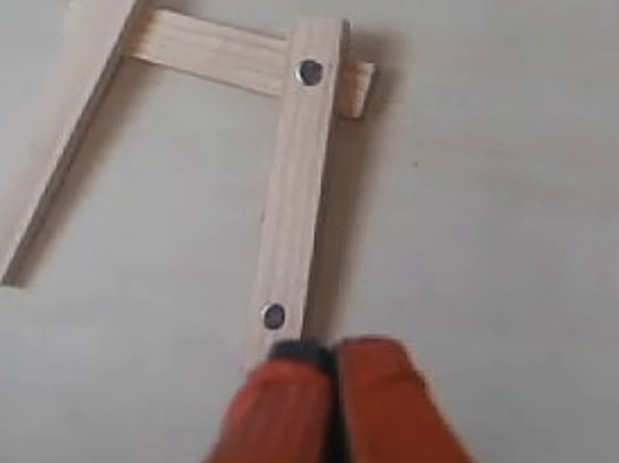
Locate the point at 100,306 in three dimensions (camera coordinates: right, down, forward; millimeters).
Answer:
(-67, 24, 364)

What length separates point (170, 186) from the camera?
0.363 m

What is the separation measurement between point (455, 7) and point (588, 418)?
0.130 meters

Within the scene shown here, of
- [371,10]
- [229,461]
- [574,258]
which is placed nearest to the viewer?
[229,461]

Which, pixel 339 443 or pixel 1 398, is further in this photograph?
pixel 1 398

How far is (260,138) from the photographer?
0.356 metres

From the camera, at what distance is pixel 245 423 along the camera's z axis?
0.097 metres

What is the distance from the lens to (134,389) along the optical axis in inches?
14.02

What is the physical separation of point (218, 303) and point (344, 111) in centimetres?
7.2

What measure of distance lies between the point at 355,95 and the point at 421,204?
0.040m

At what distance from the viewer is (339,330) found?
1.115ft

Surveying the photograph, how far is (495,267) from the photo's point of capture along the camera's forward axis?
32.9cm

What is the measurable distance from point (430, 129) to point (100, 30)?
119 millimetres

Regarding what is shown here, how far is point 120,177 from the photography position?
14.53 inches

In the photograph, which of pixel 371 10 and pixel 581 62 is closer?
pixel 581 62

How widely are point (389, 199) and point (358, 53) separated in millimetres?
49

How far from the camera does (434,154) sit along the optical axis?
0.339 meters

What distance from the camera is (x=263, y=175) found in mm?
354

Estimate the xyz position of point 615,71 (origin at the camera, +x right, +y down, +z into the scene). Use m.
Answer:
(0.091, -0.048, 0.327)

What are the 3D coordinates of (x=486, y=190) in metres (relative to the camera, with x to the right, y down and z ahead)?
(0.053, -0.012, 0.333)

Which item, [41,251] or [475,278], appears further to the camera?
[41,251]

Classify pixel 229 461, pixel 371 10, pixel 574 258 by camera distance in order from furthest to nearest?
pixel 371 10, pixel 574 258, pixel 229 461

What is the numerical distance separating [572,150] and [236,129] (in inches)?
4.22
